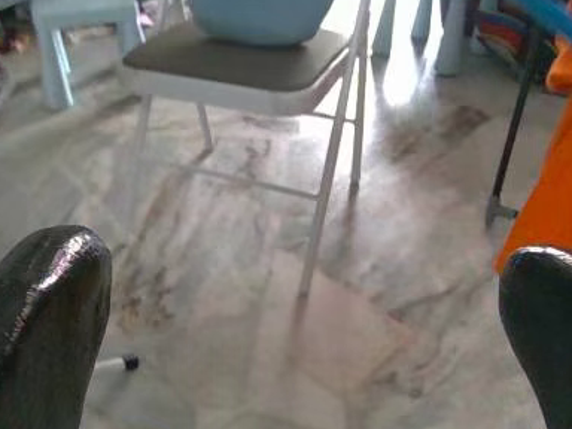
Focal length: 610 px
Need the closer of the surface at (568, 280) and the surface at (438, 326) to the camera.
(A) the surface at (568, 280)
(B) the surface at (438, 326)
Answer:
(A)
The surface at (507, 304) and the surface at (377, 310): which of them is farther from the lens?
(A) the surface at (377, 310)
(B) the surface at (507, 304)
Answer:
(A)
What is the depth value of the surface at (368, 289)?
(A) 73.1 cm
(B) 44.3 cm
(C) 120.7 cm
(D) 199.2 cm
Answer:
(C)
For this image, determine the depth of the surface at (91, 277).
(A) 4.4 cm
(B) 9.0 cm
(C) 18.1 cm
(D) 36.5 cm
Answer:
(B)
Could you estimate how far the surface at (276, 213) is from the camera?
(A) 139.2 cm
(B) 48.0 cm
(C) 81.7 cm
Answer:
(A)
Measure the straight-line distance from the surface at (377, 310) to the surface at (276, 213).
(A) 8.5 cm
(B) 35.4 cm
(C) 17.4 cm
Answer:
(B)
